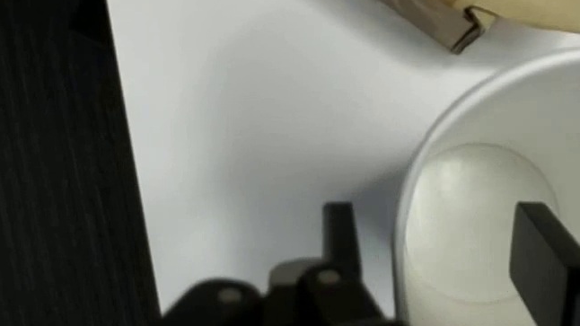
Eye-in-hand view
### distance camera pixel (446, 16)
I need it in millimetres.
221

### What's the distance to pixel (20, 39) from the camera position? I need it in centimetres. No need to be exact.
102

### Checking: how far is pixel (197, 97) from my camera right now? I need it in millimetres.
259

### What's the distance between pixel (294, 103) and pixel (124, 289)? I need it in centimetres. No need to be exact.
82

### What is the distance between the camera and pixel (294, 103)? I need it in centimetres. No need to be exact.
26

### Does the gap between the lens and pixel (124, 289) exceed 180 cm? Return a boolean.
False

